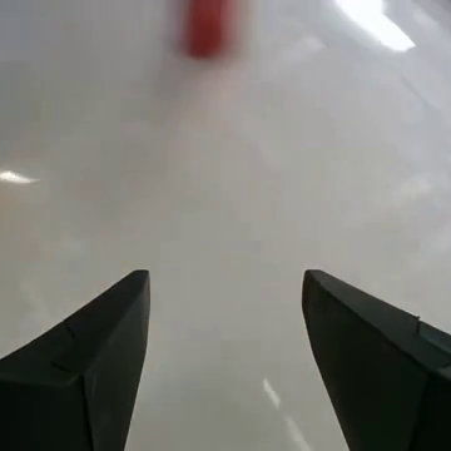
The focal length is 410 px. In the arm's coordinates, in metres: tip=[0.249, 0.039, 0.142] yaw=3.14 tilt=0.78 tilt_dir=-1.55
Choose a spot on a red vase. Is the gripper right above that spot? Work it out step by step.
Red vase: pixel (206, 28)
Going straight down, the gripper lands at: (220, 354)
Gap right in the picture ≈ -0.007 m
Gap up in the picture ≈ 0.244 m
Picture right, in the arm's axes = (cos(yaw), sin(yaw)) = (cos(3.14), sin(3.14)) = (-1.000, 0.002)
Picture up, in the arm's axes = (-sin(yaw), cos(yaw)) = (-0.002, -1.000)
Move = gap right × picture right + gap up × picture up = -0.007 × (-1.000, 0.002) + 0.244 × (-0.002, -1.000) = (0.007, -0.244) m
Goal = tip + move = (0.249, 0.039) + (0.007, -0.244) = (0.256, -0.205) m
Length of the move = √(0.007² + (-0.244)²) = 0.244 m
Lined up (within 0.02 m)? 0.244 ≥ 0.02, so no
